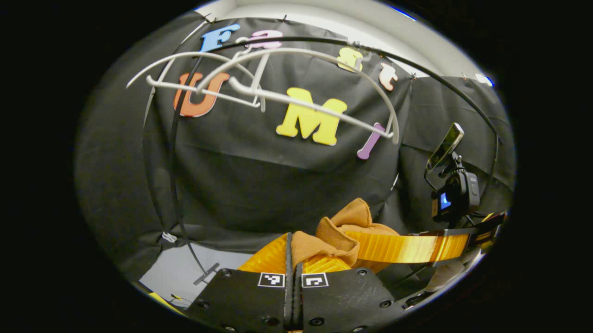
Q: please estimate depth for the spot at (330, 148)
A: 748 millimetres
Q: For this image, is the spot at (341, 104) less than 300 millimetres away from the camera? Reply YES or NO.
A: NO
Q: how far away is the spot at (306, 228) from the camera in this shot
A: 883 millimetres
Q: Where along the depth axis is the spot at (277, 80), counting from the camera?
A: 605 millimetres
